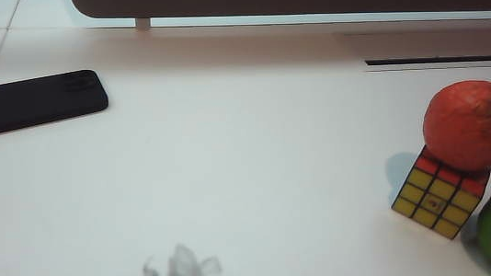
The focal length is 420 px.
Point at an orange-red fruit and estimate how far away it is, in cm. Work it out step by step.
Location: (457, 121)
Opposite edges: (456, 83), (456, 167)
Apparent size = 167 - 83 = 84 px
Physical size ≈ 7.0 cm
Distance = focal length × physical size / apparent size = 420 × 7.0 / 84 = 35.0 cm
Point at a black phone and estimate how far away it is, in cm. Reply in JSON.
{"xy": [4, 108], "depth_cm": 46.8}
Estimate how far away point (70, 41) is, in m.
0.609
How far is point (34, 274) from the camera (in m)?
0.330
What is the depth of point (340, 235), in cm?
37.4
